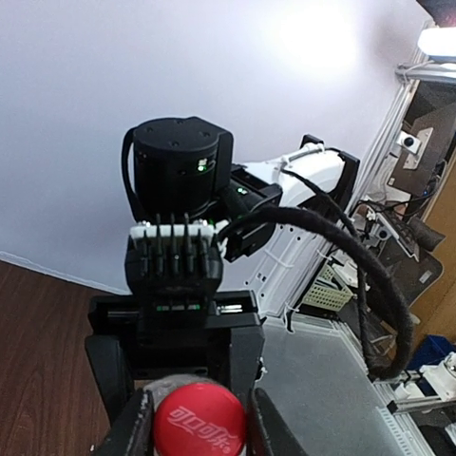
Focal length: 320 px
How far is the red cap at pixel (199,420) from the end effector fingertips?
0.4 in
